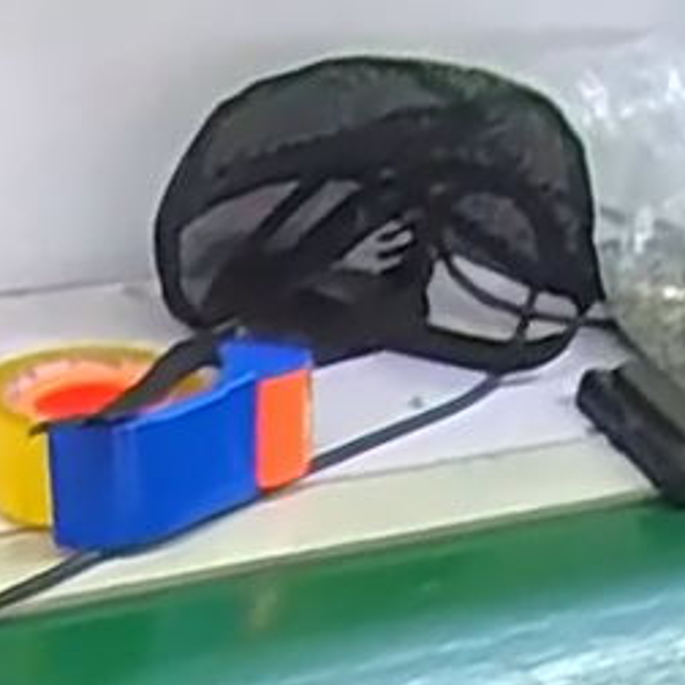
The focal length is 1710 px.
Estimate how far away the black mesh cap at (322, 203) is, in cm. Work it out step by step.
Opposite edges: (89, 422), (578, 137)
Physical size: about 31.5 cm
Size in pixels = sqrt((578 - 89)^2 + (422 - 137)^2) = 566 px
Depth = focal length * physical size / size in pixels = 1710 * 31.5 / 566 = 95.2 cm
